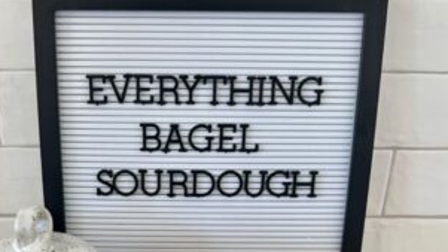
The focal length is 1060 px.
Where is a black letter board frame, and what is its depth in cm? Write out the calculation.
Pixel: (222, 5)
Edge pixels: (34, 43), (374, 118)
Apparent size = √((374 − 34)² + (118 − 43)²) = 348 px
Physical size ≈ 26.8 cm
Distance = focal length × physical size ÷ apparent size = 1060 × 26.8 ÷ 348 = 81.6 cm
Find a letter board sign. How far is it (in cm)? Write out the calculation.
Pixel: (212, 134)
Edge pixels: (39, 90), (366, 173)
Apparent size = √((366 − 39)² + (173 − 90)²) = 337 px
Physical size ≈ 27.5 cm
Distance = focal length × physical size ÷ apparent size = 1060 × 27.5 ÷ 337 = 86.5 cm
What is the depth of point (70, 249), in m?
0.811
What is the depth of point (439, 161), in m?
0.894
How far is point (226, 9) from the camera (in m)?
0.817
